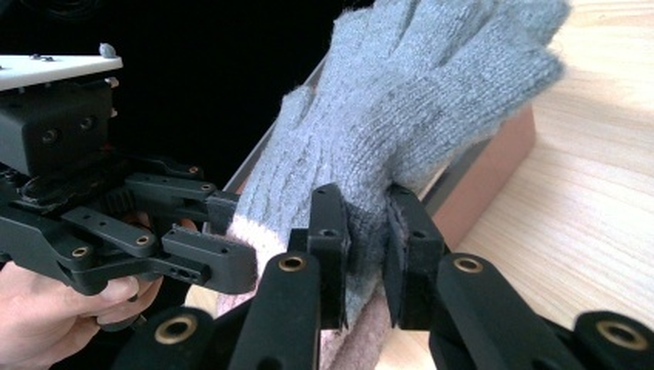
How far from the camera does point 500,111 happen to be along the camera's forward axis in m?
0.087

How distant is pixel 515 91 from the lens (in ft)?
0.275

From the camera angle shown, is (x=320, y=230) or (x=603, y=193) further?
(x=603, y=193)

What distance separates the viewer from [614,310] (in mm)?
192

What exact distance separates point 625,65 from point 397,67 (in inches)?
10.09

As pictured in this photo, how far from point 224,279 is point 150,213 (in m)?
0.080

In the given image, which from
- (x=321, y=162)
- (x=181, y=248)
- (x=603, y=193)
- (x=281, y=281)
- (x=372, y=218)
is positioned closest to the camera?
(x=281, y=281)

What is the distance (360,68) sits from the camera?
120 mm

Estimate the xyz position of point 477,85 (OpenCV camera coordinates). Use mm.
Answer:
(40, -26, 88)

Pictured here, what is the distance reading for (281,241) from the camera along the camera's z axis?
0.116 metres

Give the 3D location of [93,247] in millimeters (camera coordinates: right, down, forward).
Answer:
(-93, 25, 133)

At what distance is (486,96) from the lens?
8.7 cm

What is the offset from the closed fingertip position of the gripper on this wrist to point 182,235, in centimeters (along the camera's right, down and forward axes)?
(-7.0, 1.5, 3.0)

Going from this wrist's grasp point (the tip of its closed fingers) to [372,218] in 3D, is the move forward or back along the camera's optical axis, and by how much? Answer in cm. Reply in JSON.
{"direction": "back", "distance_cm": 2.0}

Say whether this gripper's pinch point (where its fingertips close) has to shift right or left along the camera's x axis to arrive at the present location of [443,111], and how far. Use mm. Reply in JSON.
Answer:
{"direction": "right", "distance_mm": 23}

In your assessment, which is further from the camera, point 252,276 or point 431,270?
point 252,276

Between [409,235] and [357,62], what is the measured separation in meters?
0.076

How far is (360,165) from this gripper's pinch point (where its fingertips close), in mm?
20

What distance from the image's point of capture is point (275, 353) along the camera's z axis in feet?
0.154

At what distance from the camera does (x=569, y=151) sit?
0.246 meters

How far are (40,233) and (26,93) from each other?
2.71 inches

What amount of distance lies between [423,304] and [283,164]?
7.6cm

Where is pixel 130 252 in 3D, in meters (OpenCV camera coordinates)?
(-0.080, 0.027, 0.136)

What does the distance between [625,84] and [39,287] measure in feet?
1.263

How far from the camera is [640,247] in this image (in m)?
0.198

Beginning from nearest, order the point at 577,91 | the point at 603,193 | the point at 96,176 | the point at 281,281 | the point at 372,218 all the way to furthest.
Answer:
1. the point at 281,281
2. the point at 372,218
3. the point at 96,176
4. the point at 603,193
5. the point at 577,91

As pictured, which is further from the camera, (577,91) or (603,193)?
(577,91)
